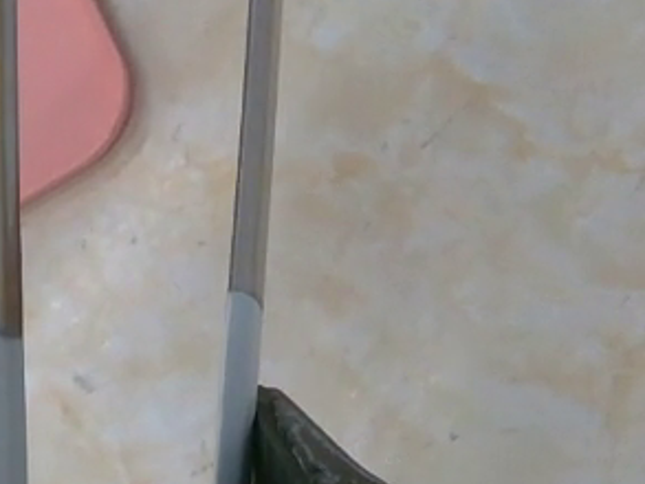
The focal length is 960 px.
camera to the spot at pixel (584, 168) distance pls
~350 mm
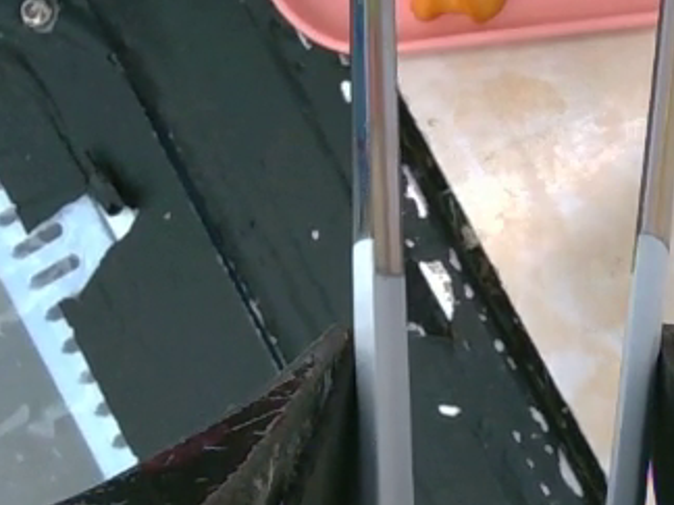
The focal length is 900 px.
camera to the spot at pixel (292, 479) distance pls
~92 mm
